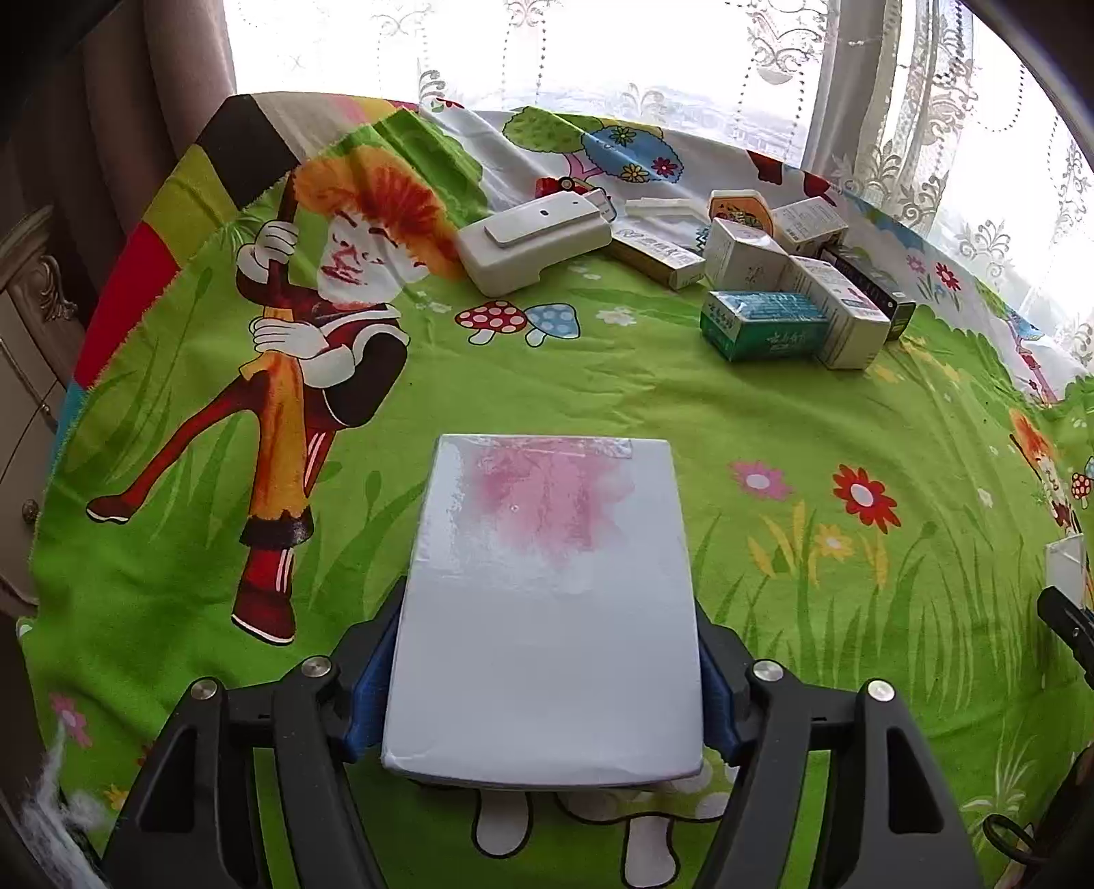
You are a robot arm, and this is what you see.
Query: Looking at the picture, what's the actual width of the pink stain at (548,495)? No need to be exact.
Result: 4 cm
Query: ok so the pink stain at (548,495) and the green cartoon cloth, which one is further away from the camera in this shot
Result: the green cartoon cloth
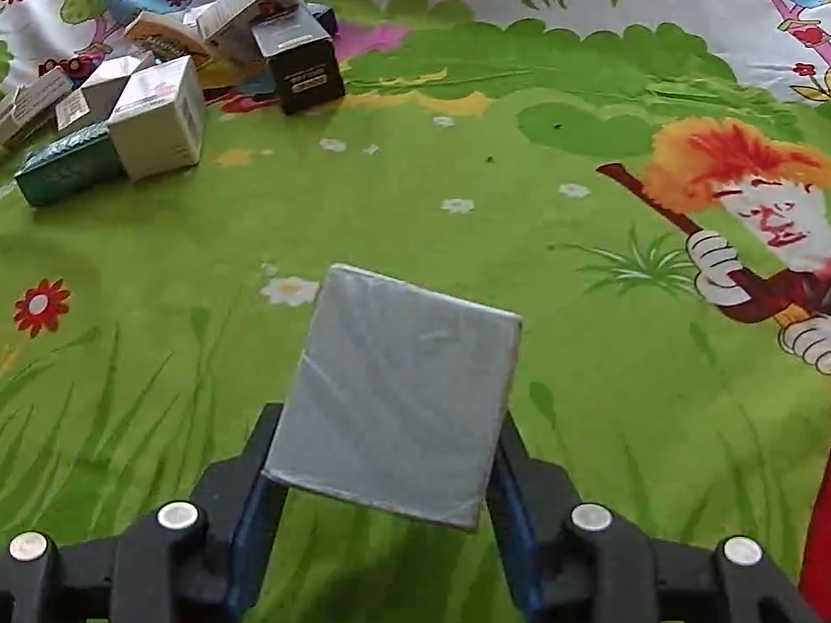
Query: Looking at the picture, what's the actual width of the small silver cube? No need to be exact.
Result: 4 cm
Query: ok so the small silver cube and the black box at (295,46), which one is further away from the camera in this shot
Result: the black box
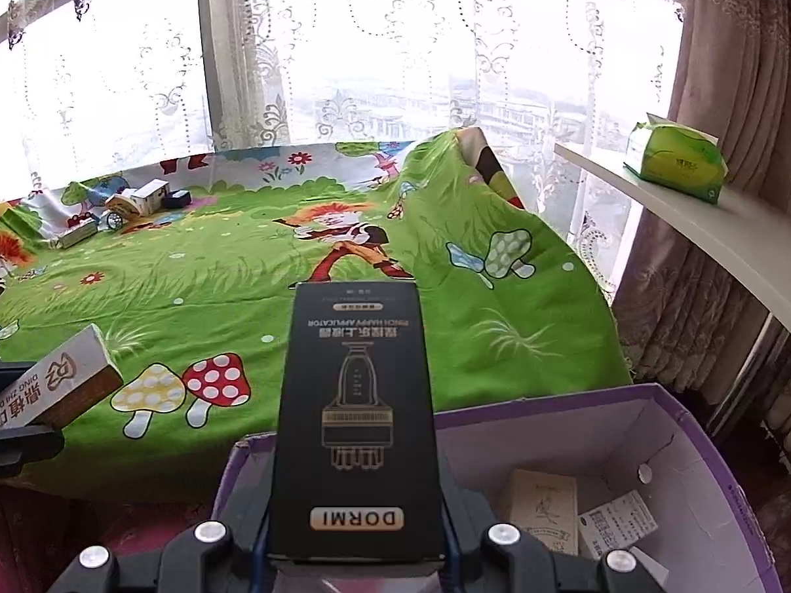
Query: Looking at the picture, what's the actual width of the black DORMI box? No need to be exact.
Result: 4 cm
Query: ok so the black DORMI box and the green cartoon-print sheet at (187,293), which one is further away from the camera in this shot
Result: the green cartoon-print sheet
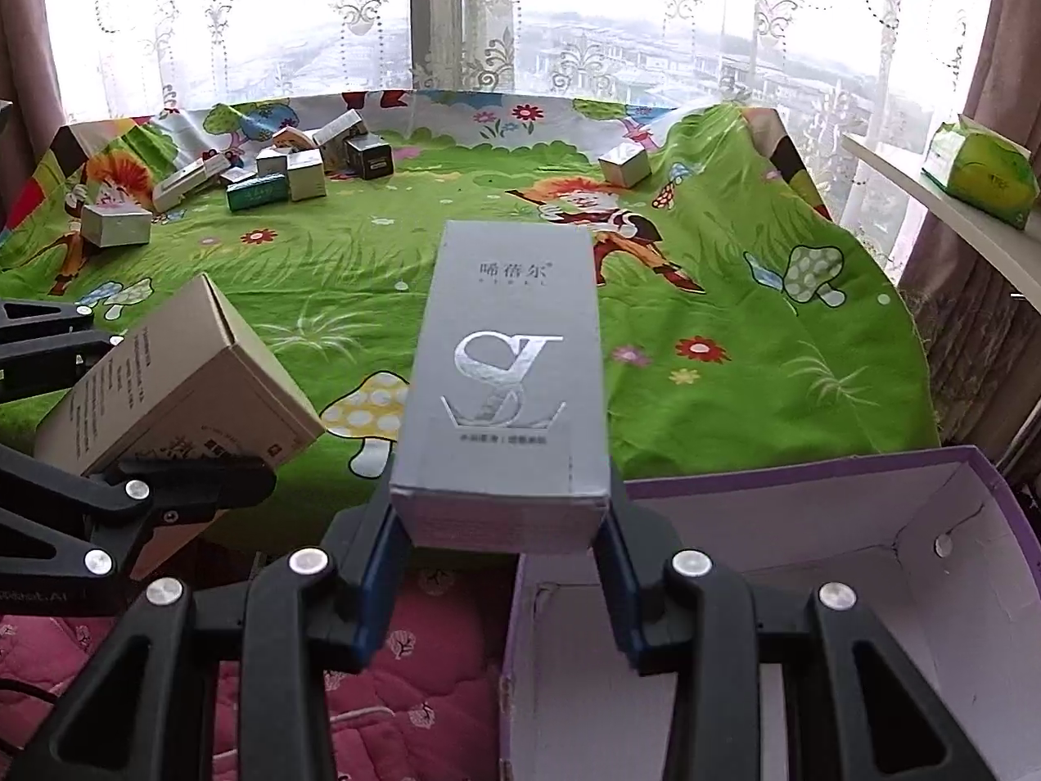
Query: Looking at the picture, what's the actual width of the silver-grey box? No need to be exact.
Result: 4 cm
